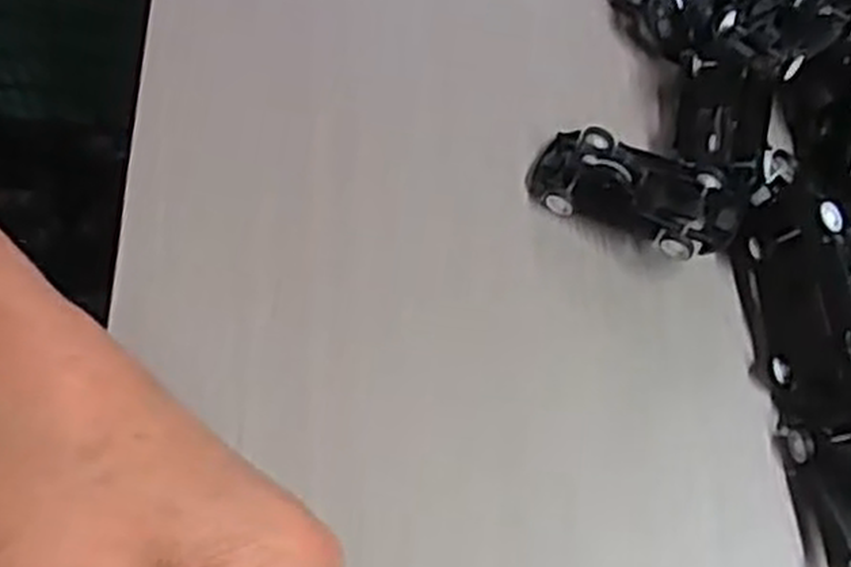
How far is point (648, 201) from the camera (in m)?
0.307
